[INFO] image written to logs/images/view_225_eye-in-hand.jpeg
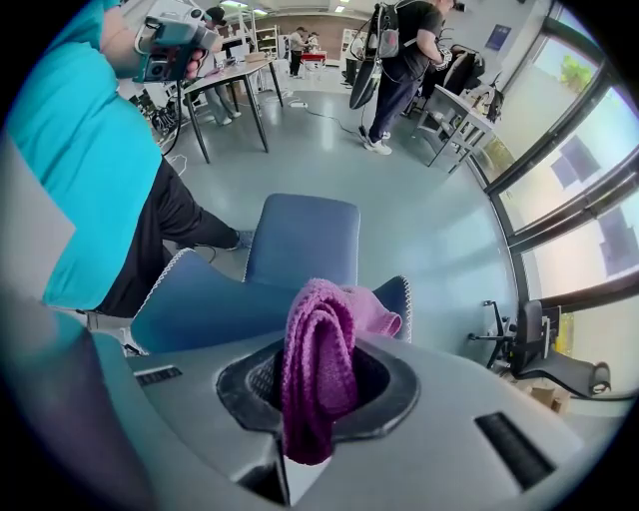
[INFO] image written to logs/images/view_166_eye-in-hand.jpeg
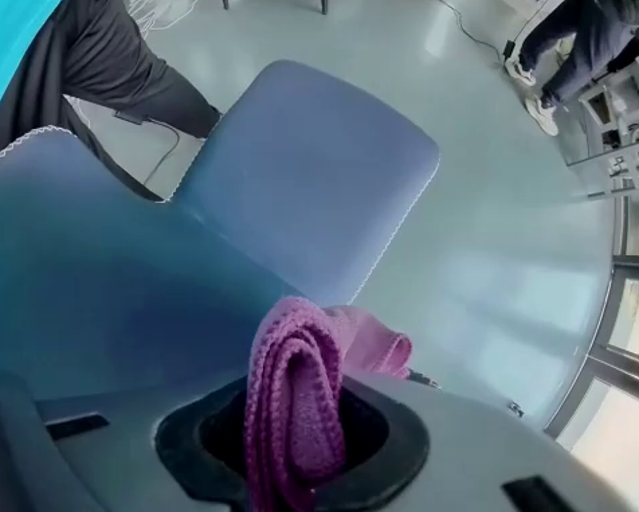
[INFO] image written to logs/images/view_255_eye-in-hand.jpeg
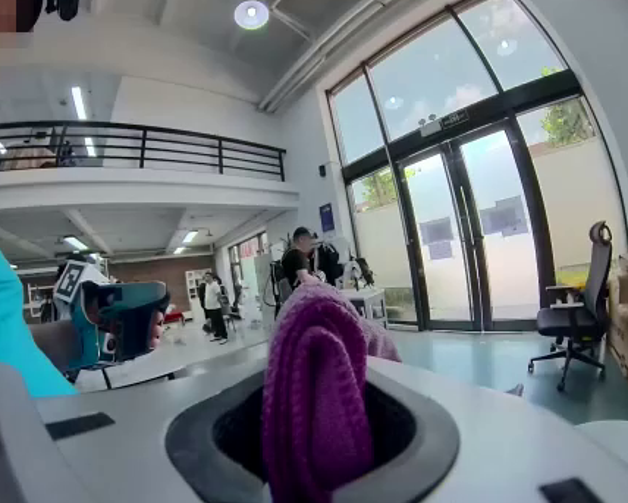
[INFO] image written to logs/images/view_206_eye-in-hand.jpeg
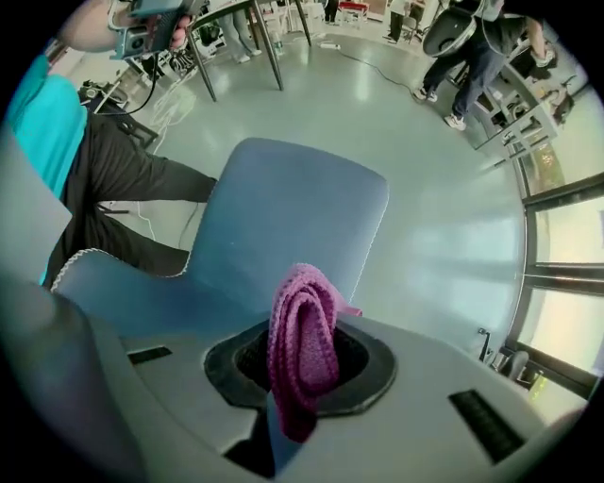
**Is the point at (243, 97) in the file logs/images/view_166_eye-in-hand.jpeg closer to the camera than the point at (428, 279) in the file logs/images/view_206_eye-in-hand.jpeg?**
Yes

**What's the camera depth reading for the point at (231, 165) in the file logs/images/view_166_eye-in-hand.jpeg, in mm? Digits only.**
314

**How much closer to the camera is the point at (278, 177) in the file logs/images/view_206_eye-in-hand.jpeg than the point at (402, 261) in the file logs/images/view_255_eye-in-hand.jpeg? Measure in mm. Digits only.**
2852

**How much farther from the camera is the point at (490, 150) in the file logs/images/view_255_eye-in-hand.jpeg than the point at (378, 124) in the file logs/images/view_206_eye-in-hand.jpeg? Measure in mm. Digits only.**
1349

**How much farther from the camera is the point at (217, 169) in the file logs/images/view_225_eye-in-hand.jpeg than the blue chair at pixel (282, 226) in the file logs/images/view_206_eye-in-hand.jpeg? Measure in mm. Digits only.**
847

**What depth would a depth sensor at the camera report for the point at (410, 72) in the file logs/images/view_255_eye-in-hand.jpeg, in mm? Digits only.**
2652

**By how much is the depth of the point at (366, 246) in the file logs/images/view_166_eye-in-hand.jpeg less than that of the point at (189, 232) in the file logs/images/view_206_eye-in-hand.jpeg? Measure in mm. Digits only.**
396

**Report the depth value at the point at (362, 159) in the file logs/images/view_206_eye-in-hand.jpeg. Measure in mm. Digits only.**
714

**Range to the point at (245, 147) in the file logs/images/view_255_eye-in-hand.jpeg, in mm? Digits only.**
4028

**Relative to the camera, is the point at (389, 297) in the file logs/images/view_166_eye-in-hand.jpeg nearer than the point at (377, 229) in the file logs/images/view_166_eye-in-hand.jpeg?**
No

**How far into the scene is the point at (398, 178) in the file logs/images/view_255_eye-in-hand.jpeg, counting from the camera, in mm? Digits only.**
3013

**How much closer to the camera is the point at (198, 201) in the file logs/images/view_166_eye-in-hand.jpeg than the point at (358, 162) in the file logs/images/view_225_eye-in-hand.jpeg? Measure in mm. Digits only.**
948

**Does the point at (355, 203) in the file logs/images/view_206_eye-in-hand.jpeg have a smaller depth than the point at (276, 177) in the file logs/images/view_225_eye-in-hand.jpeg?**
Yes

